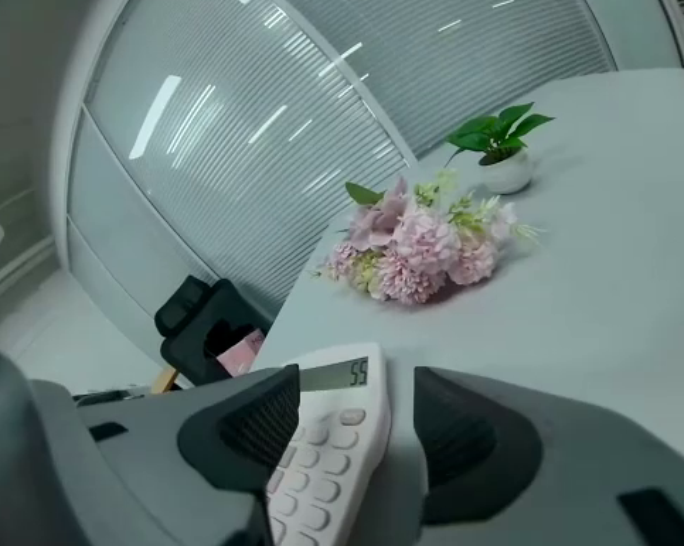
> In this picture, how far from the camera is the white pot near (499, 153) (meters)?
0.177
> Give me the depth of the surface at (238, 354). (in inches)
30.1
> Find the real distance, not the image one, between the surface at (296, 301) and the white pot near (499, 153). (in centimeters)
40.1
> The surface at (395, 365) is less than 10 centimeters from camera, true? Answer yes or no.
No.
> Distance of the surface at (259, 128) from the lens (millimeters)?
697
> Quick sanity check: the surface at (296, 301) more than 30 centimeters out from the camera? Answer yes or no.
Yes.
